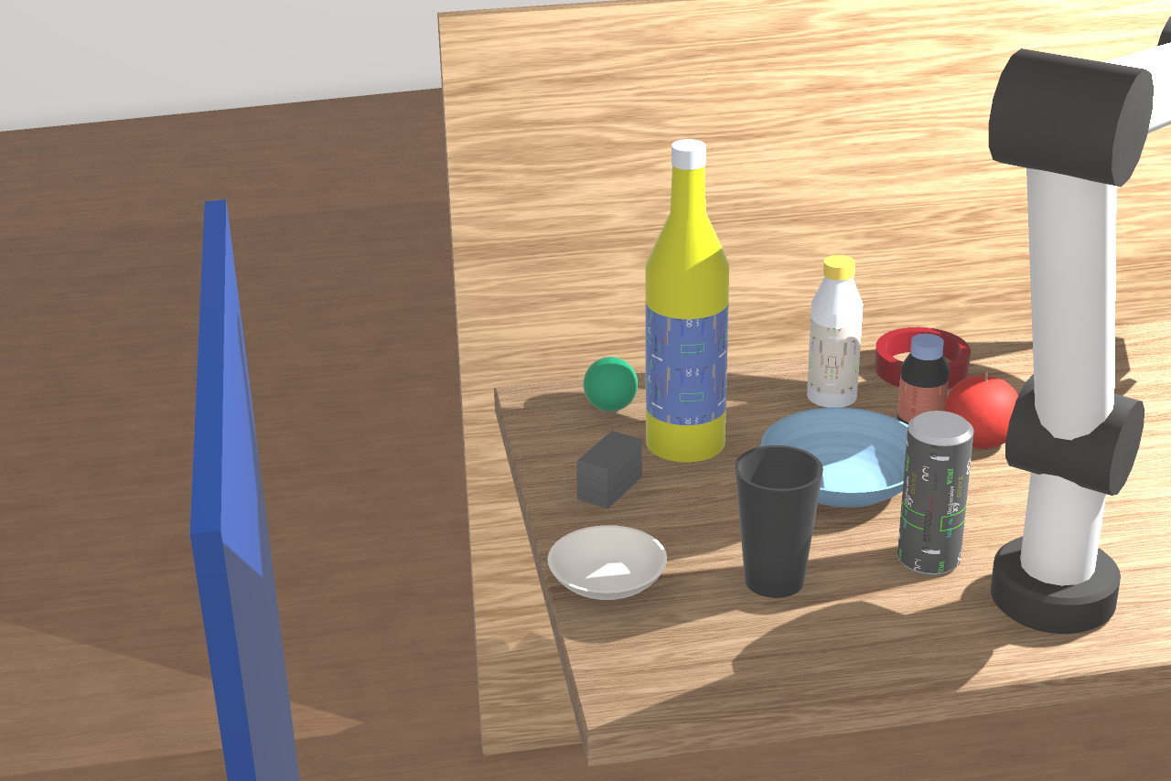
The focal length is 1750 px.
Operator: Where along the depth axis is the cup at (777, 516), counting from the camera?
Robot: Around 4.6 feet.
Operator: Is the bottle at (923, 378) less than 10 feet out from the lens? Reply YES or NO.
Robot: YES.
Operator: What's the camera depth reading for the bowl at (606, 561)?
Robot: The bowl at (606, 561) sits about 4.9 feet away.
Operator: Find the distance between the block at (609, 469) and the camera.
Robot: Roughly 5.1 feet from the viewpoint.
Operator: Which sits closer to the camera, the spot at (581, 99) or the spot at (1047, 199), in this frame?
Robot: the spot at (1047, 199)
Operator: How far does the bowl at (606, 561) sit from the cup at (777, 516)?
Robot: Straight line: 0.6 feet.
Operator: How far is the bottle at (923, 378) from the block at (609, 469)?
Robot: roughly 1.0 feet
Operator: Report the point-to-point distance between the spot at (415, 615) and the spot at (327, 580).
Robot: Around 0.6 feet, point to point.
